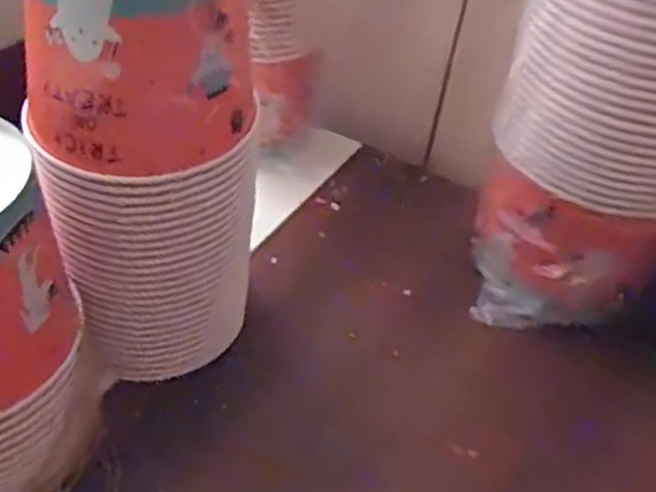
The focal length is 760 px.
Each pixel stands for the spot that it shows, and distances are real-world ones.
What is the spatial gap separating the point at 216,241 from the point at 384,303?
0.672 feet

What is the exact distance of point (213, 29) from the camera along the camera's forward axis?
43.8 cm

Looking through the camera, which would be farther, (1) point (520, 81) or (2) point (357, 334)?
(2) point (357, 334)

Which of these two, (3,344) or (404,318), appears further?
(404,318)

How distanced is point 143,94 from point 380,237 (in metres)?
0.379

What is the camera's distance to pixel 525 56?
595mm

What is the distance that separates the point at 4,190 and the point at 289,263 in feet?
1.100

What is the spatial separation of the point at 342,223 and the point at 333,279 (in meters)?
0.072

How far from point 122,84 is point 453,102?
1.594 ft

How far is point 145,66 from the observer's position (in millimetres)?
431

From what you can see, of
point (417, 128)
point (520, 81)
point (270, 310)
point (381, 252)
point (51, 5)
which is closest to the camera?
point (51, 5)

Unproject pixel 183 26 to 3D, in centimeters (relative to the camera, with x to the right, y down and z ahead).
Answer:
(-8.3, -12.8, 42.9)

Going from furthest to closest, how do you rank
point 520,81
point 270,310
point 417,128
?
point 417,128 > point 270,310 > point 520,81

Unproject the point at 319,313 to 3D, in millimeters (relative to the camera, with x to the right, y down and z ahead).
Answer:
(-11, 58, 700)

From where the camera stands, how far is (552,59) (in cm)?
57.2

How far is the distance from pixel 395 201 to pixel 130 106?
42.2 cm

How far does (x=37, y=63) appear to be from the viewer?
44.1 cm

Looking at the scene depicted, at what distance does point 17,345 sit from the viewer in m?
0.426

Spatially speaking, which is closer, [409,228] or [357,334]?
[357,334]

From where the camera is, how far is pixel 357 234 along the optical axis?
769 mm

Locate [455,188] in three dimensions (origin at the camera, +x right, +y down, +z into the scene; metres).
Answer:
(0.129, -0.064, 0.862)

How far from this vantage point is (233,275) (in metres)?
0.619

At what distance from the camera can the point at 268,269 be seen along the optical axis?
71.3cm
